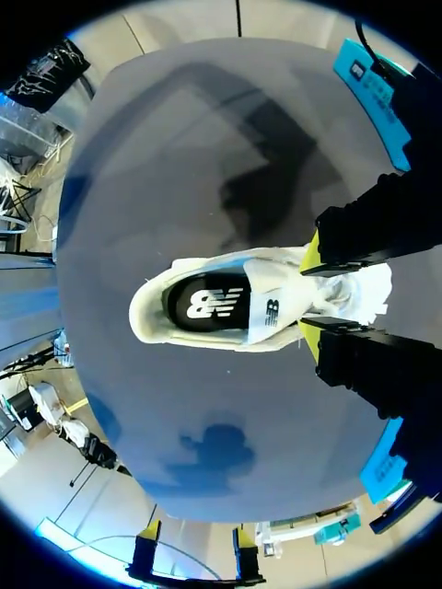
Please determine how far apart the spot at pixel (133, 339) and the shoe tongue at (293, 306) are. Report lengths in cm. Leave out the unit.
23.1
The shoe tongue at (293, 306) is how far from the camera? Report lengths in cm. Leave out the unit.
12.4
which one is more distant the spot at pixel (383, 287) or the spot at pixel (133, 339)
spot at pixel (133, 339)
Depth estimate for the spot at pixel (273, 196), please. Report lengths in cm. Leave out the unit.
22.2
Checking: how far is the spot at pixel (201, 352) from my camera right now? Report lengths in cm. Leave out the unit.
25.2
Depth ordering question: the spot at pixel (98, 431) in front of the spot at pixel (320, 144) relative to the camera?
no
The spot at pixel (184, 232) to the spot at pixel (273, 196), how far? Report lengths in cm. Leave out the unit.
12.3
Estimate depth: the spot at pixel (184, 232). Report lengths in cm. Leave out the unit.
23.6
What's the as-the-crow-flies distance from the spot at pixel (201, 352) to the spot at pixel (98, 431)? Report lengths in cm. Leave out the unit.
203.0
